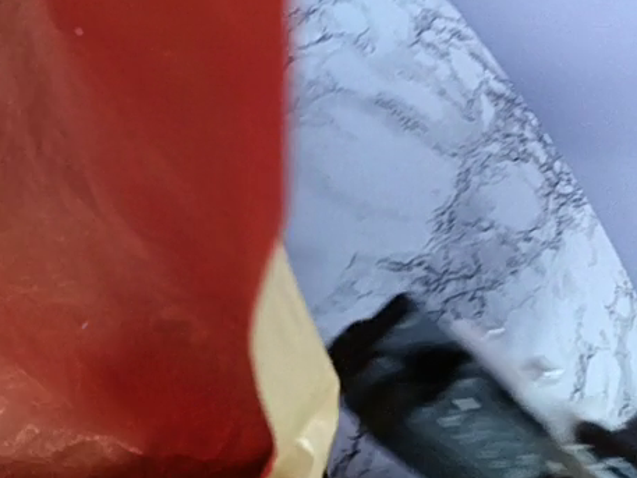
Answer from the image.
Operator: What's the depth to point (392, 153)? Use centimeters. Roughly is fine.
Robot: Its depth is about 25 cm.
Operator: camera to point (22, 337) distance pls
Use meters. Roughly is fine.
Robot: Depth: 0.11 m.
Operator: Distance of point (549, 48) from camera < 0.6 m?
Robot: Yes
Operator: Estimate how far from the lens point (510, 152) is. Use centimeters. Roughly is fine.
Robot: Depth: 34 cm.
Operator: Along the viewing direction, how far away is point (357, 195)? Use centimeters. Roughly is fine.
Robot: The depth is 22 cm.
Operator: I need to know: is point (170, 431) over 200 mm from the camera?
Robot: No
